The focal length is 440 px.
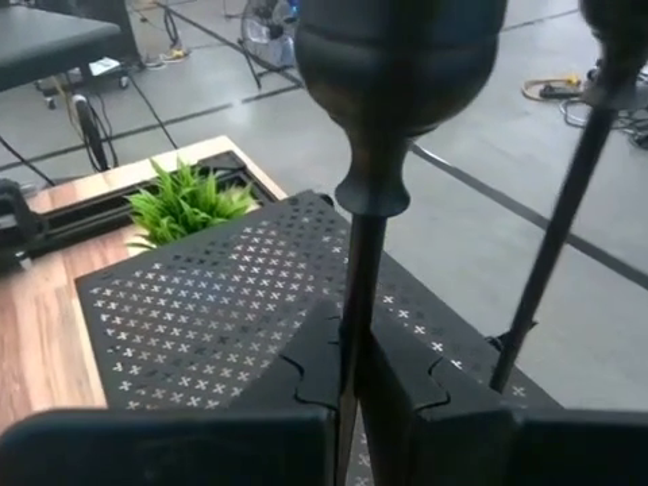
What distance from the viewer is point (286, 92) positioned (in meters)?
3.161

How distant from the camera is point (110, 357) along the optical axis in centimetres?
27.3

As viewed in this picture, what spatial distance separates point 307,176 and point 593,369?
1.492 m

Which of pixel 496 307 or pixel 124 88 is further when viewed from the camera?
pixel 124 88

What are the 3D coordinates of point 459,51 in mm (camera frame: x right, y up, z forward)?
(20, 29, 68)

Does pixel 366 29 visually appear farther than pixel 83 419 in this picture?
Yes

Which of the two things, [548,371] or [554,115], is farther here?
[554,115]

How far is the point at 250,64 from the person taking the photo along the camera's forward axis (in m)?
3.498

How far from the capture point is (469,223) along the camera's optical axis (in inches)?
76.50

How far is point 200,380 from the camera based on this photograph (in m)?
0.259

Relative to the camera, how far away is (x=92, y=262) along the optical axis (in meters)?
0.549

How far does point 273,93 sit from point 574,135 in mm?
1935

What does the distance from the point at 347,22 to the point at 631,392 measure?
159.2 cm

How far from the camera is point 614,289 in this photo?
1619mm

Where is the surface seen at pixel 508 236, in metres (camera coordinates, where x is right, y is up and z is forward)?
(0.766, 0.025, 1.872)

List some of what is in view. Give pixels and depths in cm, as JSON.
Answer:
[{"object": "cup", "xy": [400, 56], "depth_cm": 6.6}]

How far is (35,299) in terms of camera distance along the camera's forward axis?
1.649ft

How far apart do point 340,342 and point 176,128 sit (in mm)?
2971
